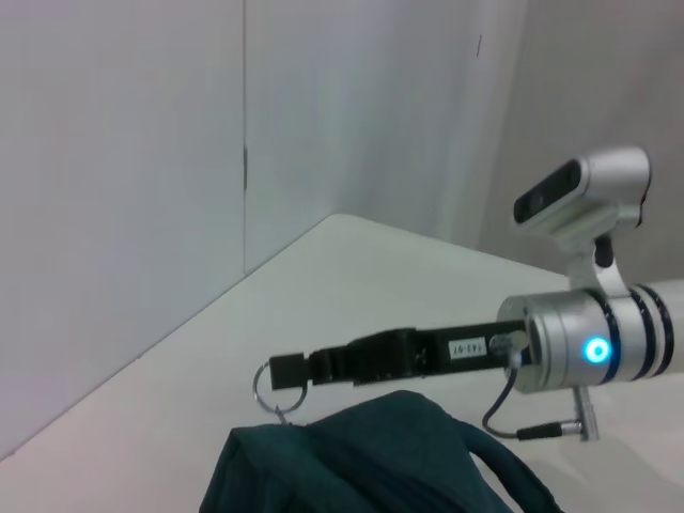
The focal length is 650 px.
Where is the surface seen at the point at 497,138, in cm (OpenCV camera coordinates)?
(39.5, -29.5, 158.8)

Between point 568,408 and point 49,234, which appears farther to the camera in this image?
point 568,408

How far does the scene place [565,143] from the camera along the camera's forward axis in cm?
157.1

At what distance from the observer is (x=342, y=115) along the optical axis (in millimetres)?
799

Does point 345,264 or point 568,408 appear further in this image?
point 345,264

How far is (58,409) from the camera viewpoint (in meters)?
0.513

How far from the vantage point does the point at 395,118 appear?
3.145 feet

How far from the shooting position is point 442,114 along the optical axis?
115.0 cm

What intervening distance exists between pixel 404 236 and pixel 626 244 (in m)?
1.029

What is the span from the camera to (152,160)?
516 mm

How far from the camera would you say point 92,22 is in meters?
0.425

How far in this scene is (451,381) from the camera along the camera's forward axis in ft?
1.968

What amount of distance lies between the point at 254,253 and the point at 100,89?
295mm

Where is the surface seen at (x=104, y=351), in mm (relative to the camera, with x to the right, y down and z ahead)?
(-190, 76, 540)

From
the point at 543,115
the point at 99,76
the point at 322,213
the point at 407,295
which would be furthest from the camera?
the point at 543,115

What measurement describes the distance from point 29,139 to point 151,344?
0.242 meters

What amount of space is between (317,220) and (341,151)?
0.306 ft

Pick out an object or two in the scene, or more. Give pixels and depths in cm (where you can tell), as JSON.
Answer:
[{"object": "grey wall", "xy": [119, 182], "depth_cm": 49.0}, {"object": "ring", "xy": [279, 388]}]
